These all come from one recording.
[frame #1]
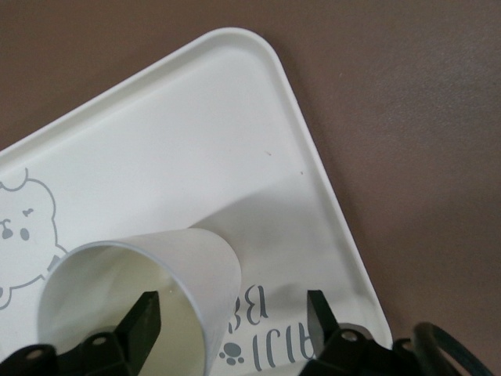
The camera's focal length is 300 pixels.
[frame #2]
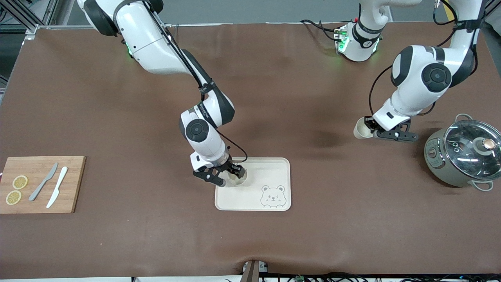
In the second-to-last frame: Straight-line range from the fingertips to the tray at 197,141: 3.8 in.
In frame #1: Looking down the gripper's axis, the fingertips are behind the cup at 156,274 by 0.9 in.
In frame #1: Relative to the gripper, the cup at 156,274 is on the left.
